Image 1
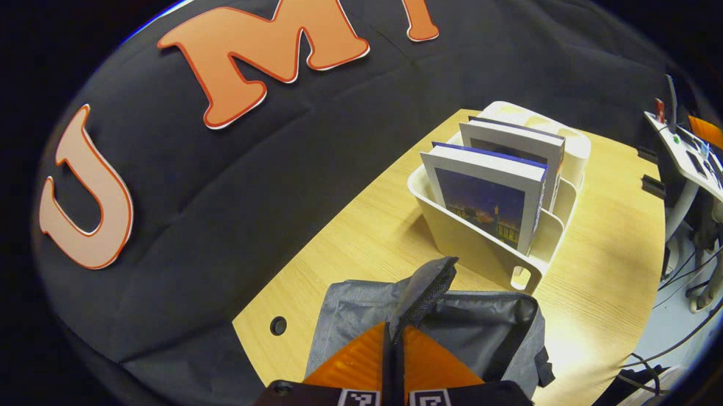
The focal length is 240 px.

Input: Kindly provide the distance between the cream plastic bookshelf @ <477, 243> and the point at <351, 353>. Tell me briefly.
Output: About 27.2 cm.
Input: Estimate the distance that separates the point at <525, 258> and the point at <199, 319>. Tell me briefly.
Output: Somewhere around 75.0 cm.
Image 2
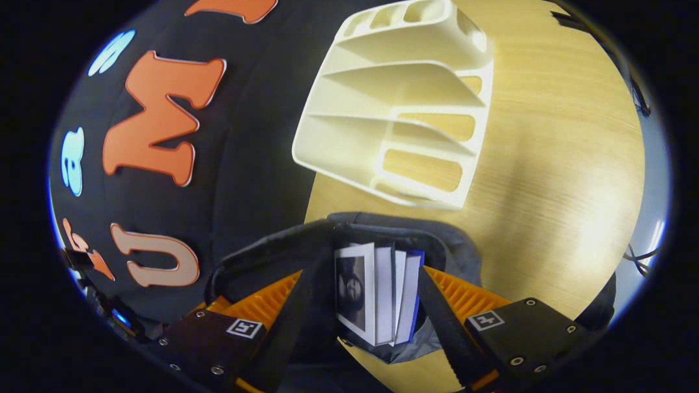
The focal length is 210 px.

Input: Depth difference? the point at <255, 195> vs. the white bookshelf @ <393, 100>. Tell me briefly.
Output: Something like 20.4 cm.
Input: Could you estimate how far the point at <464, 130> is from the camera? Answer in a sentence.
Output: It's about 29.0 cm away.
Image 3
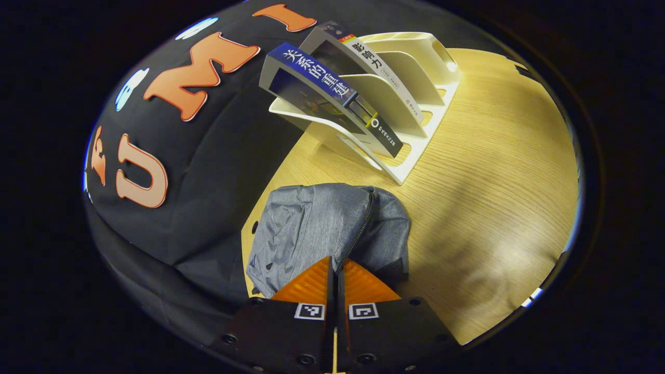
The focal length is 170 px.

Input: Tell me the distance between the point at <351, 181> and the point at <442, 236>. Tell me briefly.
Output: 20.1 cm or so.
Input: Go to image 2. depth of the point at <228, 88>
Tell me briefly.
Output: Somewhere near 40.6 cm.
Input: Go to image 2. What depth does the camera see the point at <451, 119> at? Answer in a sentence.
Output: The depth is 30.7 cm.
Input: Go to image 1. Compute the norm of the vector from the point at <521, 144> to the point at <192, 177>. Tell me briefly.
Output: Best guess: 54.4 cm.
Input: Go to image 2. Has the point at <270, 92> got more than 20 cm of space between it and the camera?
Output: Yes
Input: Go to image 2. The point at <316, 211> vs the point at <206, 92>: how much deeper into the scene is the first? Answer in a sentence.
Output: It's 29.8 cm deeper.
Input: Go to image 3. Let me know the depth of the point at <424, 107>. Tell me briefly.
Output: 24.6 cm, roughly.
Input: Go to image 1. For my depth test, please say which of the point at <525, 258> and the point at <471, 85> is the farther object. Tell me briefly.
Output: Probably the point at <471, 85>.
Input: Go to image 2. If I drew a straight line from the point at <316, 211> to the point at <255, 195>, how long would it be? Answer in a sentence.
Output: It's about 20.3 cm.
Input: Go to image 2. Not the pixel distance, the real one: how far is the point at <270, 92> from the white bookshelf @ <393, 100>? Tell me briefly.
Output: Somewhere around 34.8 cm.
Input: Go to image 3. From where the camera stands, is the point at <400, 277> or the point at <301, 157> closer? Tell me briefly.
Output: The point at <400, 277>, I think.
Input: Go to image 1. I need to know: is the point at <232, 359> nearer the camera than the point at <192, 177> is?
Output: No
